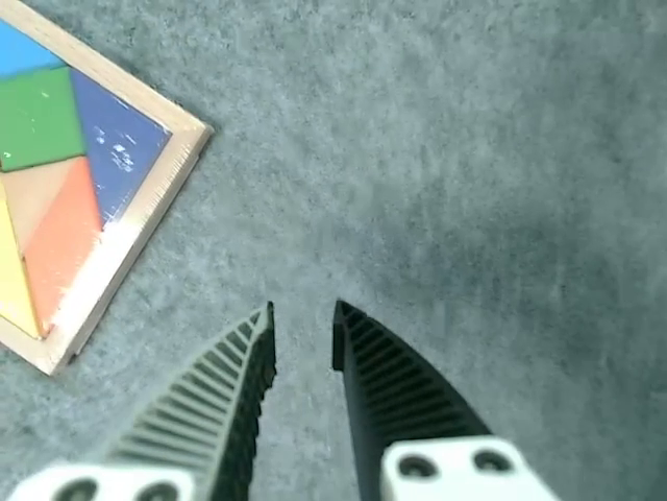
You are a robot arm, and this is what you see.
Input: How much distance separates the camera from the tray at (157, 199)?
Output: Its depth is about 18.3 centimetres.
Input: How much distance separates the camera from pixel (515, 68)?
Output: Its depth is about 17.4 centimetres.
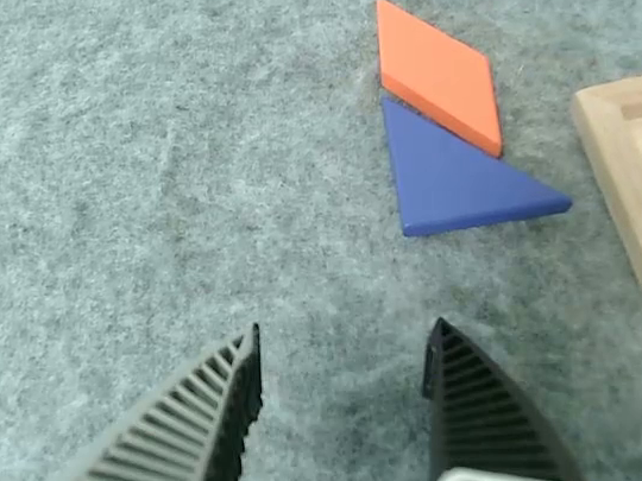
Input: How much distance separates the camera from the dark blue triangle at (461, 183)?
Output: Its depth is about 16.2 centimetres.
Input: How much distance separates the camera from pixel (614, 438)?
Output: Its depth is about 14.1 centimetres.
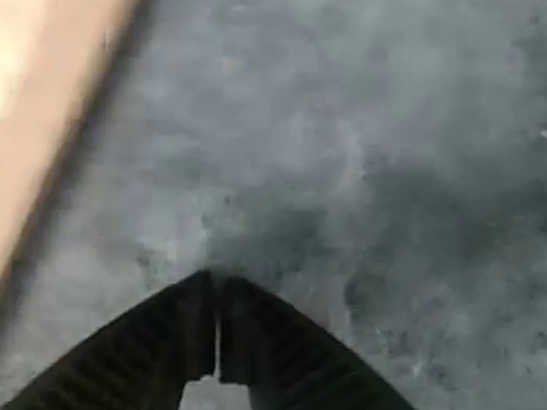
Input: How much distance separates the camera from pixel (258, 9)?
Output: Its depth is about 10.3 centimetres.
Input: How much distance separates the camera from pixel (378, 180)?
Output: Its depth is about 11.2 centimetres.
